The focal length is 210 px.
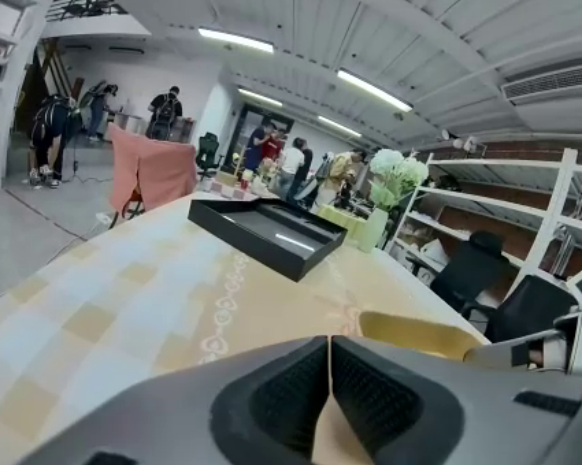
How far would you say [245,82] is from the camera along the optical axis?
15.089 ft

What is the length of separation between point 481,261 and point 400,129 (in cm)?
389.8

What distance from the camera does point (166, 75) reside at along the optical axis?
3819mm

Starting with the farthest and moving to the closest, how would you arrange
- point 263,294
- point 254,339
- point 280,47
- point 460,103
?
point 280,47
point 460,103
point 263,294
point 254,339

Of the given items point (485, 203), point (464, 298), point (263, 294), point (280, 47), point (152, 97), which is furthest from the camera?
point (152, 97)

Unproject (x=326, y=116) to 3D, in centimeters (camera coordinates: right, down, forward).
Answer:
(80.0, -285.7, 466.8)

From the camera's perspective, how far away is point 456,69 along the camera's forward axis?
60.67 inches

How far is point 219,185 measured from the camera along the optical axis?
5.044ft

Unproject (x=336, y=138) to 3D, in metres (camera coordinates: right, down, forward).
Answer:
(1.101, -2.421, 4.961)

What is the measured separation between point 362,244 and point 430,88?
315.5 centimetres

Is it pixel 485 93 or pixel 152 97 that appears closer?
pixel 485 93

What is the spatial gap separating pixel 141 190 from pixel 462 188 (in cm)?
357.5

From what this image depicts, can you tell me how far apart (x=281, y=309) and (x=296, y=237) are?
0.24 m

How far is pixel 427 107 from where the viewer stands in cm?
264.1

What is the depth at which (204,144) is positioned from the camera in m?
4.50

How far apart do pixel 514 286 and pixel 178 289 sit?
183.0 centimetres

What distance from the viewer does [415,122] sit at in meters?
3.30

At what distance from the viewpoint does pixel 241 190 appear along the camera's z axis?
157.5 centimetres

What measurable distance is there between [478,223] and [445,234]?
1.561 feet

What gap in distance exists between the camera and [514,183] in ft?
4.78

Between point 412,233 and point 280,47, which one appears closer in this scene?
point 412,233

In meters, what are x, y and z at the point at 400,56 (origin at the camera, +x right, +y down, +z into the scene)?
(1.266, -2.232, 1.898)

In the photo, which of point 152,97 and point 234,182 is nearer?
point 234,182
